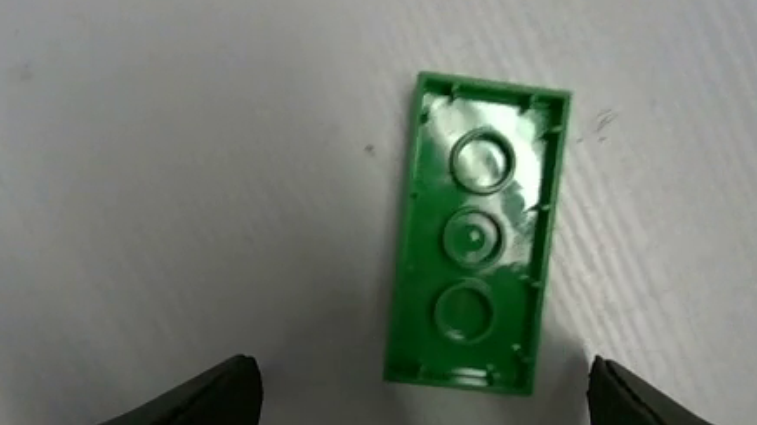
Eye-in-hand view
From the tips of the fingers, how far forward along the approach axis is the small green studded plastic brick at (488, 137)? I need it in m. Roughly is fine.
About 0.04 metres.
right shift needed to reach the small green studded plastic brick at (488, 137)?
Yes.
